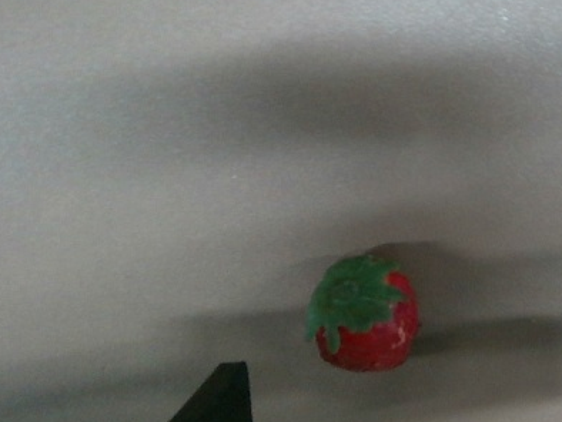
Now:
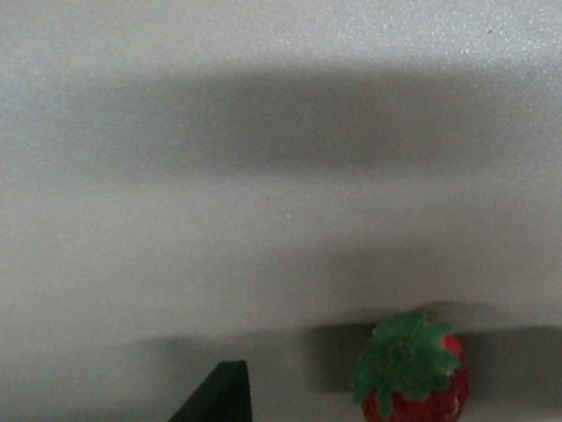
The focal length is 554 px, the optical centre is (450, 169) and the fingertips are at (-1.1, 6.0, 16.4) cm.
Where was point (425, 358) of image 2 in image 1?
[367, 293]
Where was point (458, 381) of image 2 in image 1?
[403, 314]
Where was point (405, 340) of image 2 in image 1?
[350, 279]
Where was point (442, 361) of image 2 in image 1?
[385, 295]
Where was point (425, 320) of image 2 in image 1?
[371, 260]
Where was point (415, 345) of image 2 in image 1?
[359, 283]
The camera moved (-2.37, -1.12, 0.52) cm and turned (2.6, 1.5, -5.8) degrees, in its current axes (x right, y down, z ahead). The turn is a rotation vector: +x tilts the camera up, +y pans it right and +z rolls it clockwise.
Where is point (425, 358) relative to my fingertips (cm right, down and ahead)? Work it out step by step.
In image 1: (367, 293)
Lens distortion: small
Without the rotation = (367, 293) rotated by (-2.6, -1.5, 5.8) degrees = (338, 310)
Shift in x = 338 − 425 = -87 px
Pixels from centre = 338 − 450 = -112 px
Depth = (focal length × move right − pixels from centre × move ahead) ÷ shift = (554 × (-2.37) − (-112) × 0.52) ÷ (-87) = (-1312.98 − (-58.24)) ÷ (-87) = -1254.74 ÷ (-87) = 14.4 cm
Right of the camera = (x − centre x) × depth ÷ focal length = (425 − 450) × 14.4 ÷ 554 = -0.6 cm
Down from the camera = (y − centre y) × depth ÷ focal length = (358 − 169) × 14.4 ÷ 554 = 4.9 cm
From the fingertips = (right, down, depth) − fingertips = (-0.6, 4.9, 14.4) − (-1.1, 6.0, 16.4) = (0.5, -1.1, -2.0) cm
Between the fingers? maybe
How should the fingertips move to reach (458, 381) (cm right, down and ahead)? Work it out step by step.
In image 1: (403, 314)
Lens distortion: small
Without the rotation = (403, 314) rotated by (-2.6, -1.5, 5.8) degrees = (372, 335)
Shift in x = 372 − 458 = -86 px
Pixels from centre = 372 − 450 = -78 px
Depth = (focal length × move right − pixels from centre × move ahead) ÷ shift = (554 × (-2.37) − (-78) × 0.52) ÷ (-86) = (-1312.98 − (-40.56)) ÷ (-86) = -1272.42 ÷ (-86) = 14.8 cm
Right of the camera = (x − centre x) × depth ÷ focal length = (458 − 450) × 14.8 ÷ 554 = 0.2 cm
Down from the camera = (y − centre y) × depth ÷ focal length = (381 − 169) × 14.8 ÷ 554 = 5.7 cm
From the fingertips = (right, down, depth) − fingertips = (0.2, 5.7, 14.8) − (-1.1, 6.0, 16.4) = (1.3, -0.3, -1.6) cm
Between the fingers? yes
